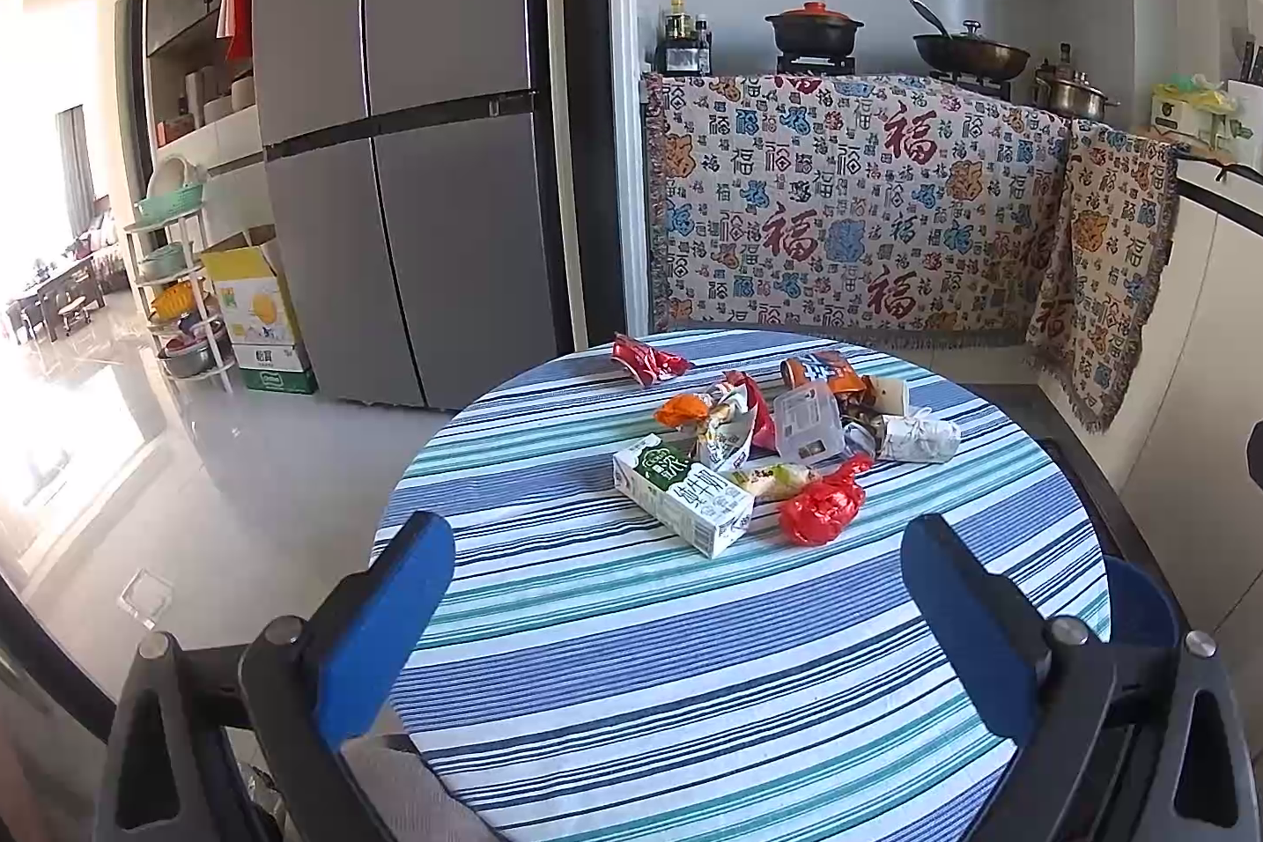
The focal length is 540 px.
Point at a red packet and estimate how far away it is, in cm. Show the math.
Position in the image: (646, 360)
Endpoints: (612, 352), (676, 376)
Apparent size = √((676 - 612)² + (376 - 352)²) = 68 px
Physical size ≈ 8.1 cm
Distance = focal length × physical size / apparent size = 540 × 8.1 / 68 = 64.3 cm
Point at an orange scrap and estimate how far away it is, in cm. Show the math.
Position in the image: (683, 409)
Endpoints: (654, 416), (708, 405)
Apparent size = √((708 - 654)² + (416 - 405)²) = 55 px
Physical size ≈ 5.5 cm
Distance = focal length × physical size / apparent size = 540 × 5.5 / 55 = 54.0 cm
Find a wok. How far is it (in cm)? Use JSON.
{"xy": [972, 52], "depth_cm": 106.3}
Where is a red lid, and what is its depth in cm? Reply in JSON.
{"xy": [815, 10], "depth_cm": 115.0}
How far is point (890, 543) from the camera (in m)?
0.41
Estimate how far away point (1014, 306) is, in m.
1.14
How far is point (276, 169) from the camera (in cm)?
110.3
